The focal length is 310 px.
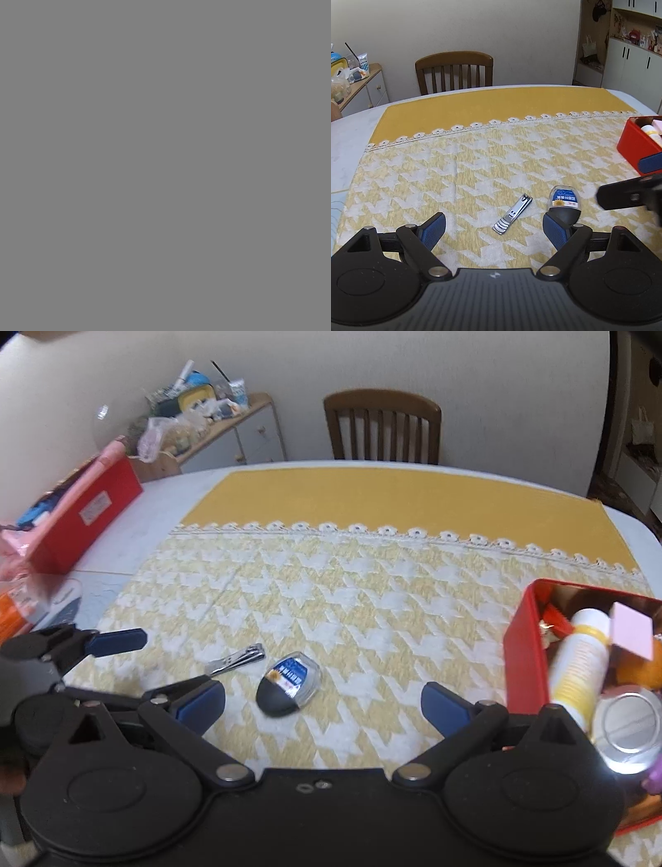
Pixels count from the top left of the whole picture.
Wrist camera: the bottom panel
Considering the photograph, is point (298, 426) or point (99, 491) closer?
point (99, 491)

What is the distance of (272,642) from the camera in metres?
0.27

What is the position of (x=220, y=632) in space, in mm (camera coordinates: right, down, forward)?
(-100, 18, 283)

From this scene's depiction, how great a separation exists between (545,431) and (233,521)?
1.12m

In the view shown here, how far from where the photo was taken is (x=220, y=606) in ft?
1.00

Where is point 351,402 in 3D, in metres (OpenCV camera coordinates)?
(0.088, -0.725, 0.877)

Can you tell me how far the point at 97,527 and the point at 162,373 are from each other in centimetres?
73.7

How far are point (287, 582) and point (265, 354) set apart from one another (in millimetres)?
1058

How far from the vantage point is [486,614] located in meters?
0.25

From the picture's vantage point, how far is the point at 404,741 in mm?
195

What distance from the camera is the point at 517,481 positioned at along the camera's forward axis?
0.39m

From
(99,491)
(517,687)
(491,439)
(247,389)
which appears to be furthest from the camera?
(247,389)

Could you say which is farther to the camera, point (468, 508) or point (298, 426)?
point (298, 426)

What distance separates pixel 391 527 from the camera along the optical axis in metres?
0.34

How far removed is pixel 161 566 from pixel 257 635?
204 mm

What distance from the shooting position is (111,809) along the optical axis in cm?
3.7

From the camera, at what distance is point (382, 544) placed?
0.33 m

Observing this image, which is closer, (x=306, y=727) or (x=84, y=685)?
(x=306, y=727)

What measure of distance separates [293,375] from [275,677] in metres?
1.12

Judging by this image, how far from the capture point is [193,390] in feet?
2.41

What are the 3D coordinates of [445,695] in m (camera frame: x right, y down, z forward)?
(0.047, 0.032, 0.111)

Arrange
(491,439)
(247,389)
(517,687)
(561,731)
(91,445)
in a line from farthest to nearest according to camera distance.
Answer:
(247,389) → (491,439) → (91,445) → (517,687) → (561,731)
